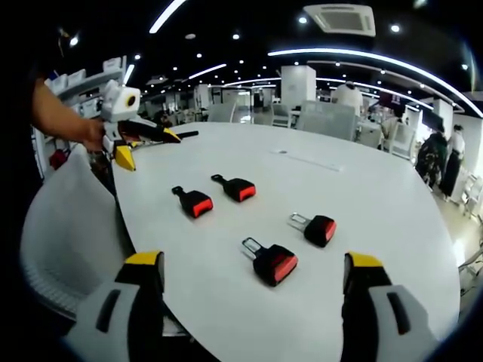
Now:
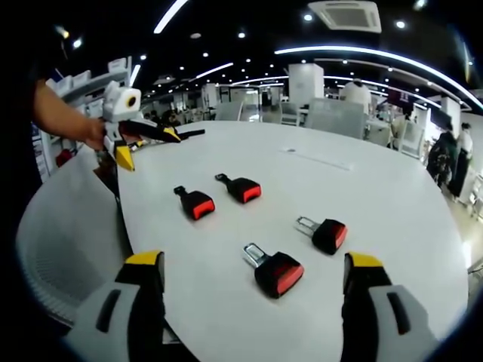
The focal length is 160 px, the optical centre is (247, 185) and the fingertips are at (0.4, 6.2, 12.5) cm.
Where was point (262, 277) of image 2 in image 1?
[260, 267]
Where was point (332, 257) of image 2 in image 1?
[323, 249]
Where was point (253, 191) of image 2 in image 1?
[248, 191]
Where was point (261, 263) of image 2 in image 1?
[259, 255]
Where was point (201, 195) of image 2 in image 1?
[200, 195]
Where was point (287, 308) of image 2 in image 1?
[284, 296]
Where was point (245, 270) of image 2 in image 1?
[244, 262]
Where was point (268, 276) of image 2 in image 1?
[265, 266]
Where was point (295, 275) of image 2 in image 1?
[290, 265]
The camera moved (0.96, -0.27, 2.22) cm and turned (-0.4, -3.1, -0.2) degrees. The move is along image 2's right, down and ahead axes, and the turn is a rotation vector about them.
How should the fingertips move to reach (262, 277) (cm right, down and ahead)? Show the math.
In image 1: (260, 267)
Lens distortion: too large to triangulate
Depth by eye: about 16.3 cm
Right of the camera: about 1.7 cm
Down from the camera: about 10.7 cm
From the fingertips = (right, down, depth) - fingertips = (1.7, 10.7, 16.3) - (0.4, 6.2, 12.5) = (1.3, 4.5, 3.8) cm
If I closed now, would that point be between the fingertips? no
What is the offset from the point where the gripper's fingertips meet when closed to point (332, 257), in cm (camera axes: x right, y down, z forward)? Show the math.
In image 1: (323, 249)
Lens distortion: too large to triangulate
Depth by eye: about 19.5 cm
Right of the camera: about 12.6 cm
Down from the camera: about 10.7 cm
From the fingertips = (right, down, depth) - fingertips = (12.6, 10.7, 19.5) - (0.4, 6.2, 12.5) = (12.2, 4.5, 7.0) cm
If I closed now, would that point be between the fingertips? no
